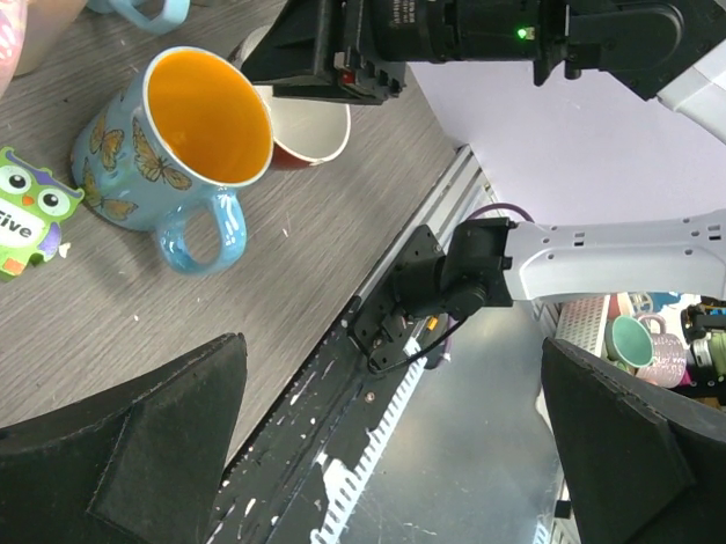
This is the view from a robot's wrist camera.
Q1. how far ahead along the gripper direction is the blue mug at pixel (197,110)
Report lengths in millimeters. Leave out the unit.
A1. 219

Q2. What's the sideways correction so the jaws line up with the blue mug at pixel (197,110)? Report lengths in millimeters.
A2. 134 to the left

